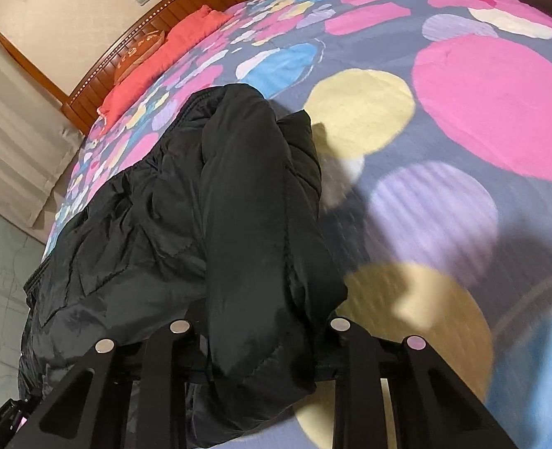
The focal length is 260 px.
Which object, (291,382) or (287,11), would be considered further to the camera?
(287,11)

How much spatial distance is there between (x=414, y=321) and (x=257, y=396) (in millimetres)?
74

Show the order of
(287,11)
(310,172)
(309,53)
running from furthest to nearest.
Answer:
(287,11)
(309,53)
(310,172)

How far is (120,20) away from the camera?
1.01 metres

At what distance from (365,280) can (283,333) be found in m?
0.07

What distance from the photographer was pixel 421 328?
93mm

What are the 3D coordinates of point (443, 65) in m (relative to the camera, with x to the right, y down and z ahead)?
(0.144, -0.130, 0.147)

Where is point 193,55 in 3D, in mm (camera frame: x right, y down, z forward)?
(-307, -640, 770)

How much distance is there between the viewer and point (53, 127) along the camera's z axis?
3.988 ft

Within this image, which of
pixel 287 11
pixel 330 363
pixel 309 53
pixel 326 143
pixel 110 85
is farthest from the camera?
pixel 110 85

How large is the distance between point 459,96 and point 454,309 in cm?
14.3

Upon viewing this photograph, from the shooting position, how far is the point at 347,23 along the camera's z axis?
26.7 cm

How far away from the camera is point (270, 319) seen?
0.235ft

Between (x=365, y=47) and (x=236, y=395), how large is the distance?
0.998ft

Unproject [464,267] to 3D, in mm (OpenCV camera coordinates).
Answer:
(89, 21, 94)

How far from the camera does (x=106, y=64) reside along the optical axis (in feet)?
3.77

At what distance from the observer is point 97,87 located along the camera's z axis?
47.98 inches

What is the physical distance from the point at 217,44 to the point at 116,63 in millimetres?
1138

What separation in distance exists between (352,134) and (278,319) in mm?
143

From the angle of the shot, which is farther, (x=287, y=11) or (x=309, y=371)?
(x=287, y=11)

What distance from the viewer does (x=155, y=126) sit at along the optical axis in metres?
0.46

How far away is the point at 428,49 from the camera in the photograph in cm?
16.2

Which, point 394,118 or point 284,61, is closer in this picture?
point 394,118
